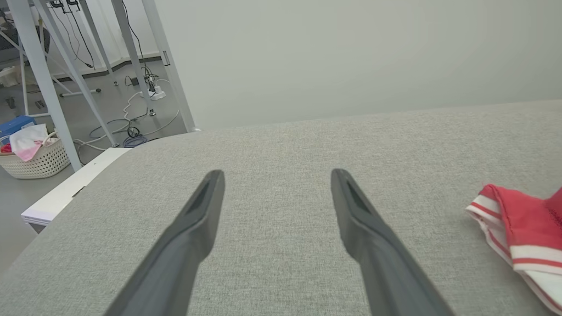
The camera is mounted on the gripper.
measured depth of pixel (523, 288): 18 centimeters
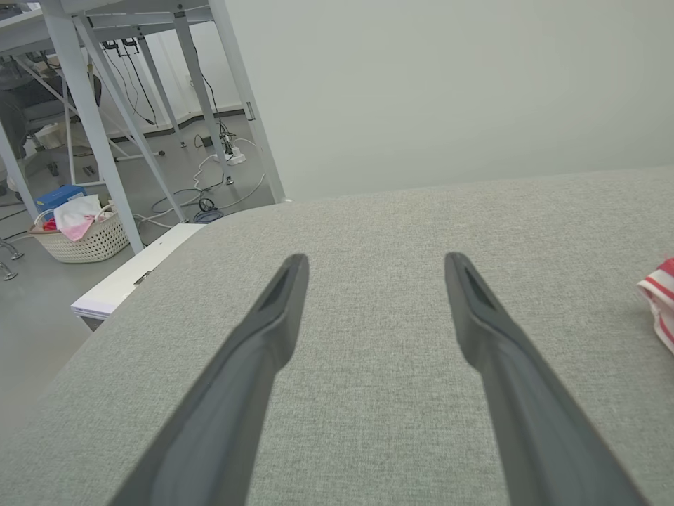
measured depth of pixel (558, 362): 20 centimeters
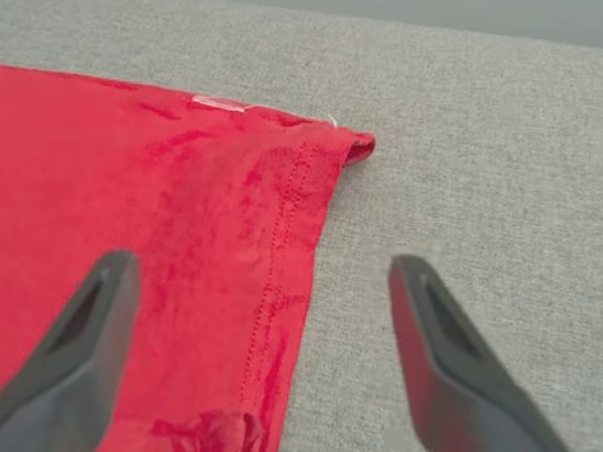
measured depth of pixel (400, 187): 28 centimeters
